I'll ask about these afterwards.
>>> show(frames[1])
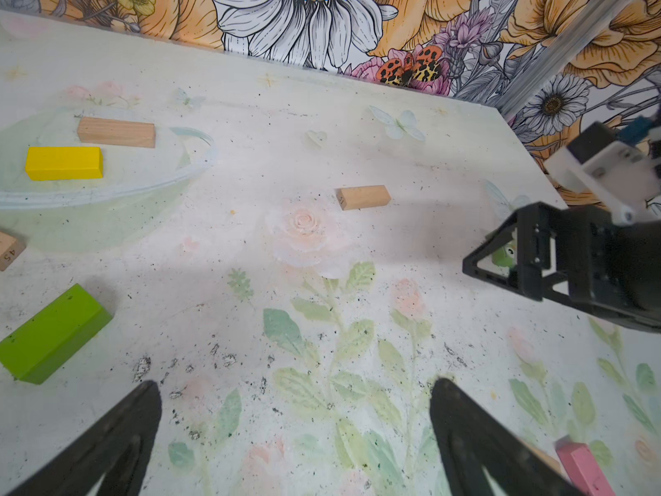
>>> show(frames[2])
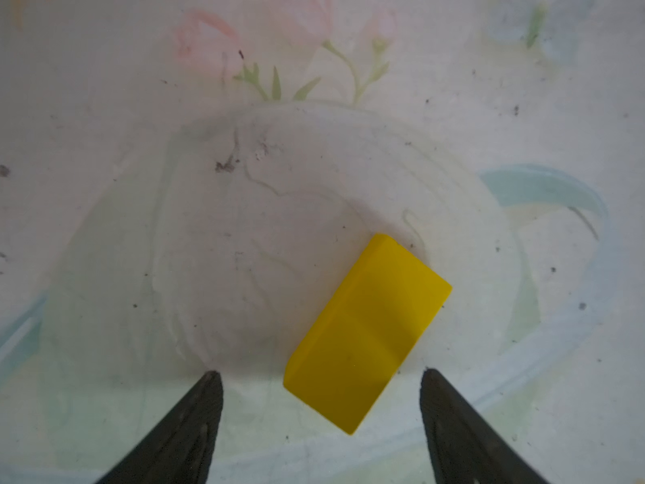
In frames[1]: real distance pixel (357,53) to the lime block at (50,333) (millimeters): 620
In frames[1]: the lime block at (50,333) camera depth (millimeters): 178
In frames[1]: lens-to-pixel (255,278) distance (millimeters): 287
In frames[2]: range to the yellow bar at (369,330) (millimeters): 94
